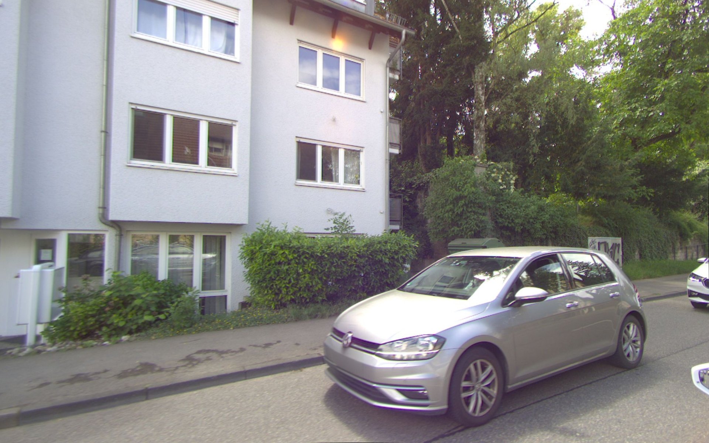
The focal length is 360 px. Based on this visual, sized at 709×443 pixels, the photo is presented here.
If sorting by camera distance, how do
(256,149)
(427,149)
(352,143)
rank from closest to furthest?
(256,149) < (352,143) < (427,149)

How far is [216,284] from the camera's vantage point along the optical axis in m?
9.27

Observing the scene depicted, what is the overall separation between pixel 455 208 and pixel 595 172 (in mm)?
6448

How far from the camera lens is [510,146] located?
50.4 feet

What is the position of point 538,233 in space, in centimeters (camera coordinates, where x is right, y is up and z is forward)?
(649, -32, 1302)

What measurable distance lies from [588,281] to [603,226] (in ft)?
48.6

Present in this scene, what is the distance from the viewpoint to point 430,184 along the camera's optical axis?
47.2ft

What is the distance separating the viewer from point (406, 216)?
50.4 feet

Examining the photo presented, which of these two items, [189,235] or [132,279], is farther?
[189,235]

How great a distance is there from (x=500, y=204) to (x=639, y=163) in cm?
1586

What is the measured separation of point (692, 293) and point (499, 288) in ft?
24.5

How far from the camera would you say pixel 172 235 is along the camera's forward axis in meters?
8.72

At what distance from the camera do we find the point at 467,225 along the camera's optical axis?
11109 millimetres

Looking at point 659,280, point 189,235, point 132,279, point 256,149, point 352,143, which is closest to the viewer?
point 132,279

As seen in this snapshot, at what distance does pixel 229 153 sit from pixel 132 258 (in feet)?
10.5

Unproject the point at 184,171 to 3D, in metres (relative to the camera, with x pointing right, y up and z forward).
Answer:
(-3.84, 1.12, 8.08)

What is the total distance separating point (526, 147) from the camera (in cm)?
1450

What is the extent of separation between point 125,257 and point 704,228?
105 feet

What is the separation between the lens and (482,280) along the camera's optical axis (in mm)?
4960

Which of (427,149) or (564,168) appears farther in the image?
(427,149)

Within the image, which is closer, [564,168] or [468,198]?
[468,198]

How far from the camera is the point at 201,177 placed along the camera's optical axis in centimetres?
827

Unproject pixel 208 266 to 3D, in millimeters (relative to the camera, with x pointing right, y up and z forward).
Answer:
(-3724, -1024, 9107)
